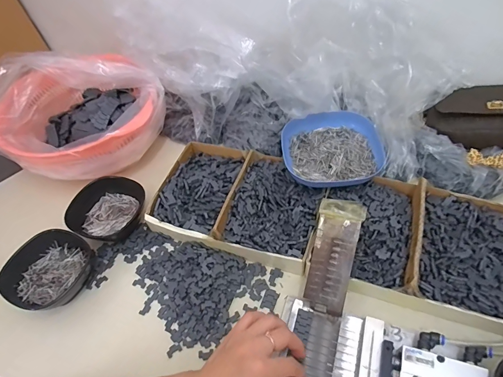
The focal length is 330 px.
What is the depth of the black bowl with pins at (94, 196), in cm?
50.2
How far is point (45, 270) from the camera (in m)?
0.42
